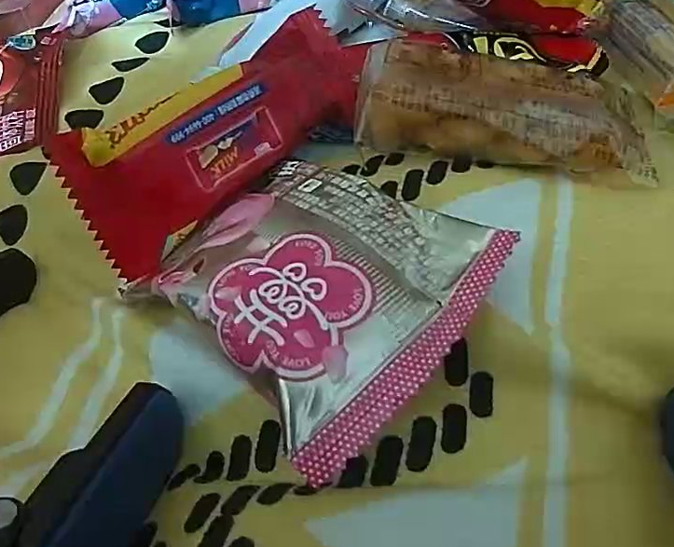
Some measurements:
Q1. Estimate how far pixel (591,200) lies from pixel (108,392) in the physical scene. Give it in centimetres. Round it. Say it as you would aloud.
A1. Eleven centimetres

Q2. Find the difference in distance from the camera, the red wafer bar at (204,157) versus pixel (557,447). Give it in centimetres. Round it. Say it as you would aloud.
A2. Five centimetres

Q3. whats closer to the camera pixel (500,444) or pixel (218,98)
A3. Pixel (500,444)

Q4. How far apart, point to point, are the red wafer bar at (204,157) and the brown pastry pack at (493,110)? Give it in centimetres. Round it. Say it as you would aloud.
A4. Seven centimetres

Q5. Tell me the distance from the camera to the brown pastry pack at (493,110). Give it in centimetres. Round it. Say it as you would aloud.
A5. Thirteen centimetres

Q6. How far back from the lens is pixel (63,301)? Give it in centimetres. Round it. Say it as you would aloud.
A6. Thirteen centimetres

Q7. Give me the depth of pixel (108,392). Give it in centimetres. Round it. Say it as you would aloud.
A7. Eleven centimetres

